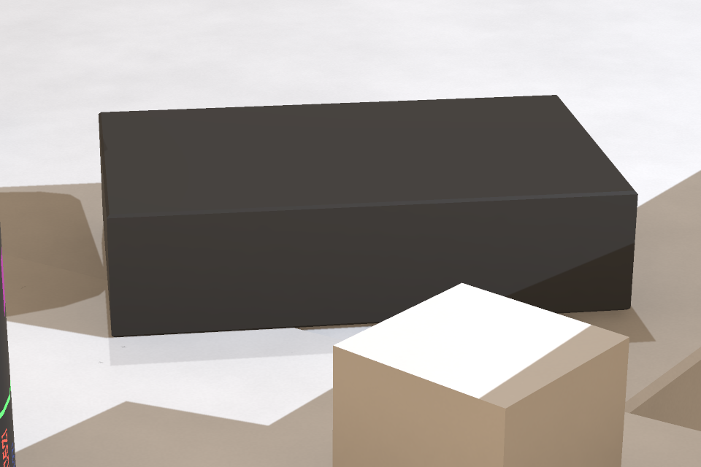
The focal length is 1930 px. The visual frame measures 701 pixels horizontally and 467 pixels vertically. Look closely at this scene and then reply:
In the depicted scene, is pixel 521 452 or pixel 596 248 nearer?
pixel 521 452

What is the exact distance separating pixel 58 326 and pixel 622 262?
6.16 inches

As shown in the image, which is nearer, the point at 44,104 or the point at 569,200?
the point at 569,200

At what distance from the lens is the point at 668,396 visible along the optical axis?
50.7 centimetres

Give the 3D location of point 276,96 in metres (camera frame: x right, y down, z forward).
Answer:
(-0.028, -0.052, 0.729)

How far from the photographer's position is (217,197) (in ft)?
1.710

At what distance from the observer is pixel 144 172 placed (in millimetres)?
539

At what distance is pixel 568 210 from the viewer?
0.527 meters

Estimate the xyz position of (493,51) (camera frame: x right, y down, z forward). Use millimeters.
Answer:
(58, -75, 788)

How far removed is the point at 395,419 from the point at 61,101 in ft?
1.147

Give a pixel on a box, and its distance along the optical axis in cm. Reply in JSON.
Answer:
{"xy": [356, 212], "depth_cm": 51.8}

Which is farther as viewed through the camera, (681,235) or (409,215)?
(681,235)

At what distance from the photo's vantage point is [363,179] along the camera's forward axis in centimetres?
53.5

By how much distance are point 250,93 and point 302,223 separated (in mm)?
223

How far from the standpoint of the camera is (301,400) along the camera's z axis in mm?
487

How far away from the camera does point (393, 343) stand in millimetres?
412

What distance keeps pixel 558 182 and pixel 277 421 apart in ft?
0.369

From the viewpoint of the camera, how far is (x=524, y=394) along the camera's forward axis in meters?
0.389
